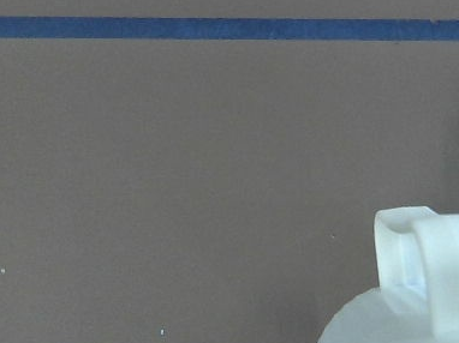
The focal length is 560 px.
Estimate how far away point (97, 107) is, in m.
0.259
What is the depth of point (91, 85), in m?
0.258
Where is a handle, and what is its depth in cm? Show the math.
Position in the image: (445, 256)
Endpoints: (435, 212), (445, 333)
Apparent span = sqrt((445 - 435)^2 + (333 - 212)^2) = 121 px
True span ≈ 3.8 cm
Depth = focal length * true span / apparent span = 560 * 3.8 / 121 = 17.6 cm
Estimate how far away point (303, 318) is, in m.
0.261
